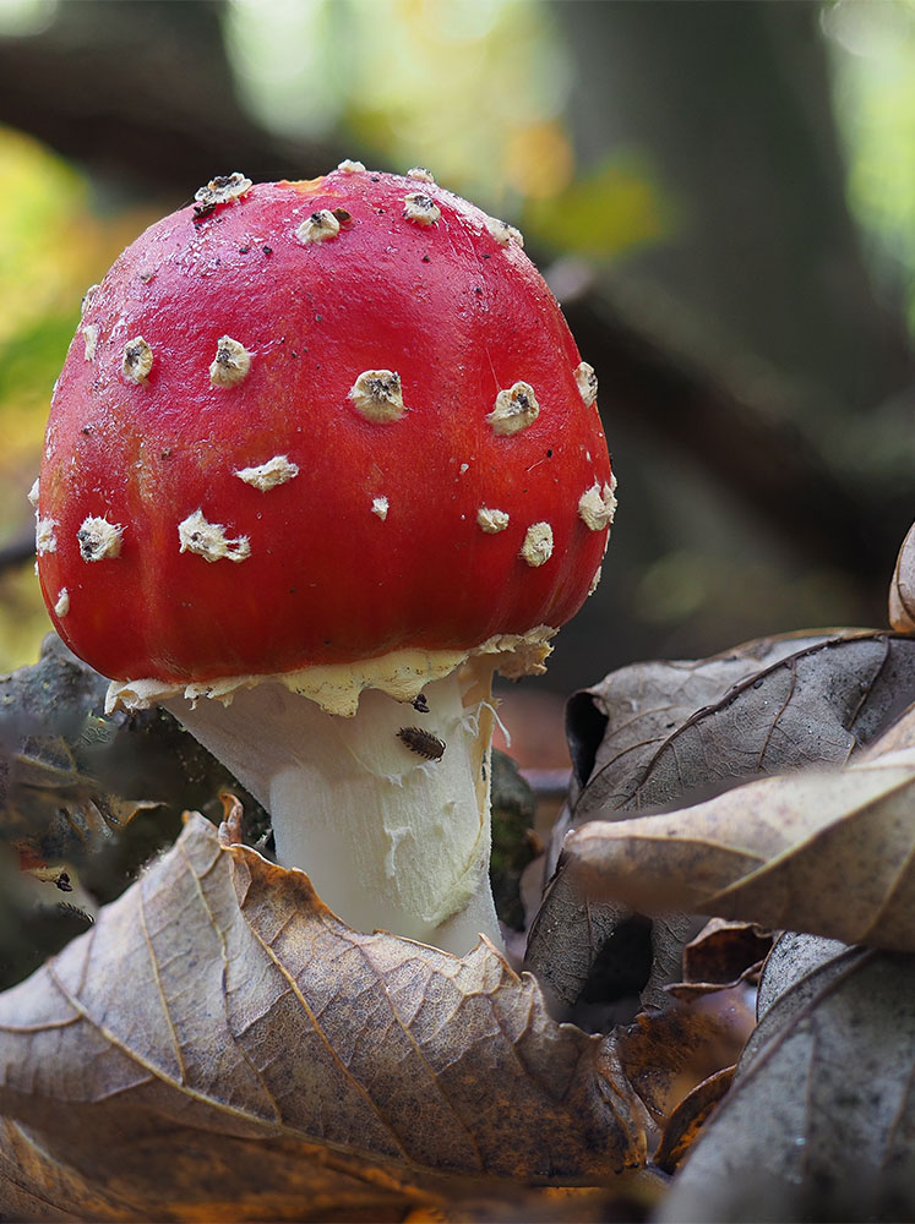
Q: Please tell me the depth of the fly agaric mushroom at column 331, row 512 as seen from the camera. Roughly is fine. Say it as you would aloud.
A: One hundred eighty-one millimetres.
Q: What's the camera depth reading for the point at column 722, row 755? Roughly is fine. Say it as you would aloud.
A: Two hundred nineteen millimetres.
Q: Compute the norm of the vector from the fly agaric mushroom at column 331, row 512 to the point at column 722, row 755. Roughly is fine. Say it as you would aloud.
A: Sixty-seven millimetres.
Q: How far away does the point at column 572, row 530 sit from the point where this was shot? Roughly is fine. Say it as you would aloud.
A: One hundred ninety-seven millimetres.
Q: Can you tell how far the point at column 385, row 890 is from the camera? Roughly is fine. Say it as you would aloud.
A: Two hundred six millimetres.
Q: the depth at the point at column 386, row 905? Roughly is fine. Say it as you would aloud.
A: Two hundred seven millimetres.
